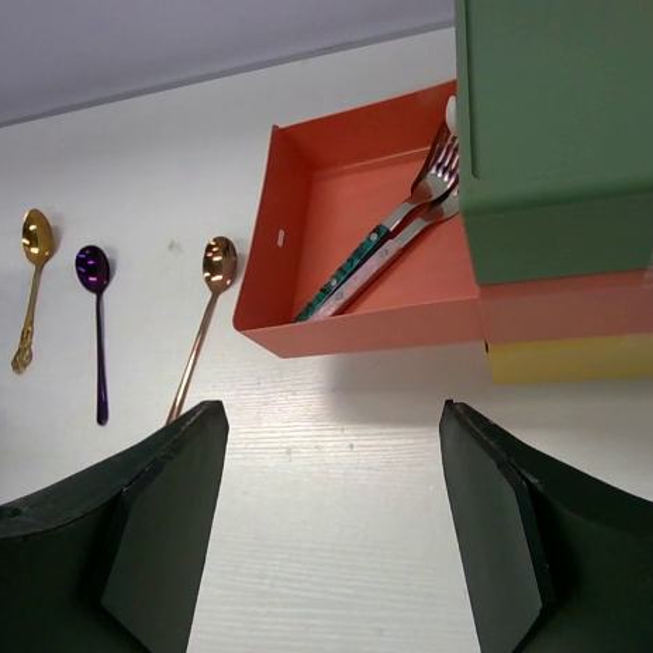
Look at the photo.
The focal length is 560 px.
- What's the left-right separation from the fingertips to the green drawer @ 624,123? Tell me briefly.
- Just about 12.3 cm right.
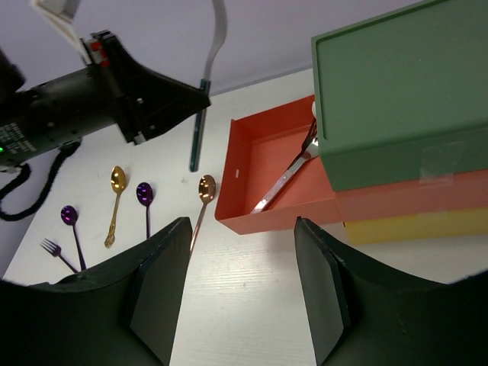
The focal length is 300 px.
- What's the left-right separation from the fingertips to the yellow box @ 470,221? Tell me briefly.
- Just about 25.8 cm right.
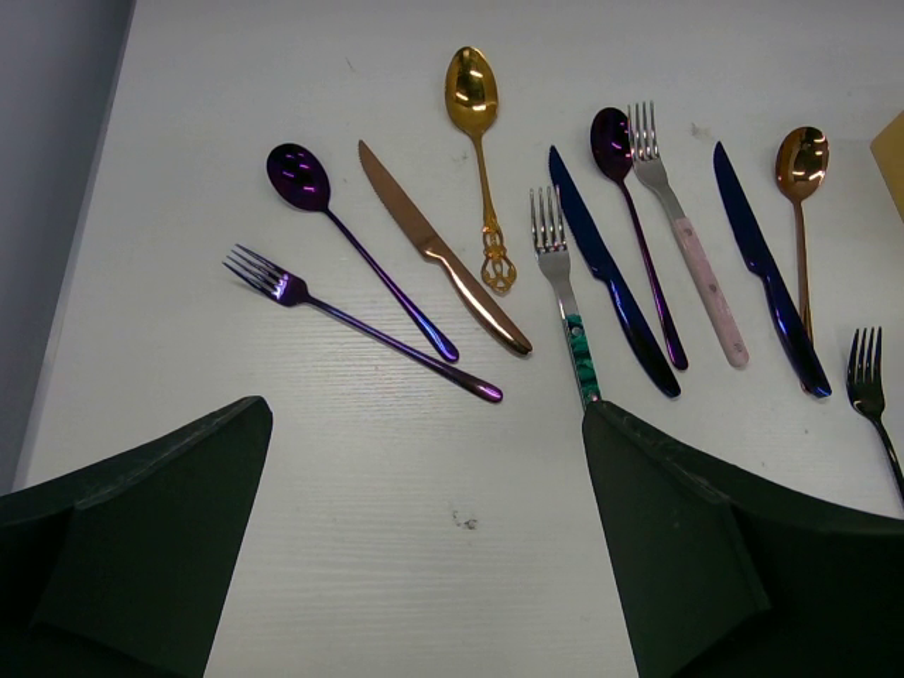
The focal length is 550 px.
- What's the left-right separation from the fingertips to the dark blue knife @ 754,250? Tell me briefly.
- Just about 23.3 cm right.
